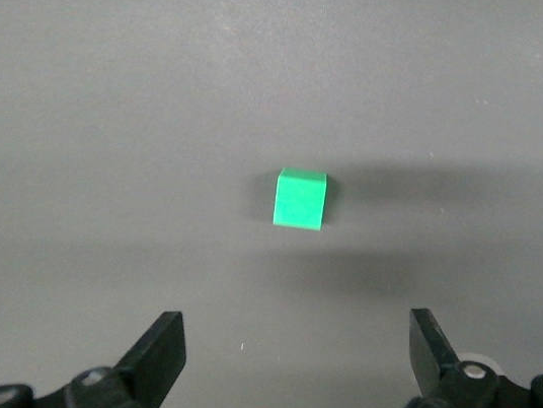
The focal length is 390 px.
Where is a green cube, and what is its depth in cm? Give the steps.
Position in the image: (301, 193)
Opposite edges: (296, 226), (303, 171)
Apparent size = sqrt((303 - 296)^2 + (226 - 171)^2) = 55 px
True size ≈ 4.2 cm
Distance = focal length * true size / apparent size = 390 * 4.2 / 55 = 29.8 cm
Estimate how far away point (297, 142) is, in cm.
30.9
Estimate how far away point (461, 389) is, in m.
0.10
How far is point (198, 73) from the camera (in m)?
0.30
